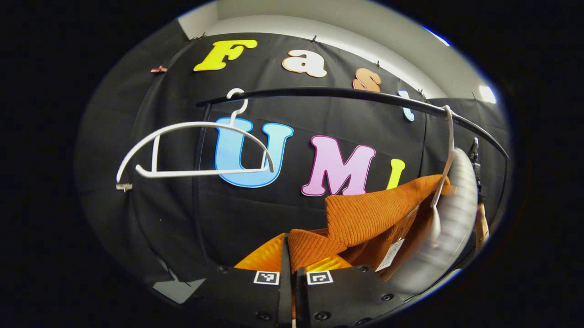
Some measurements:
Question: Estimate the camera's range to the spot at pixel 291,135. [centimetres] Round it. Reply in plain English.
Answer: I'd say 58 centimeters.

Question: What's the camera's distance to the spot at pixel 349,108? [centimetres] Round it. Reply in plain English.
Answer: The spot at pixel 349,108 sits about 63 centimeters away.

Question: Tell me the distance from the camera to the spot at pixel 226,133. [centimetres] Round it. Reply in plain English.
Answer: About 54 centimeters from the camera.

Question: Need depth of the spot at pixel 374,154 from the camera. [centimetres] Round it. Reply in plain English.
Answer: 67 centimeters from the camera.

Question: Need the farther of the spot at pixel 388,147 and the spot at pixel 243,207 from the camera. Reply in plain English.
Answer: I'd go with the spot at pixel 388,147.

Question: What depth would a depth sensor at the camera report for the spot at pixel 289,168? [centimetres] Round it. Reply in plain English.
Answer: It's 59 centimeters away.

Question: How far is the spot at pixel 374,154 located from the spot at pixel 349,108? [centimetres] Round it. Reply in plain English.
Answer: About 29 centimeters apart.

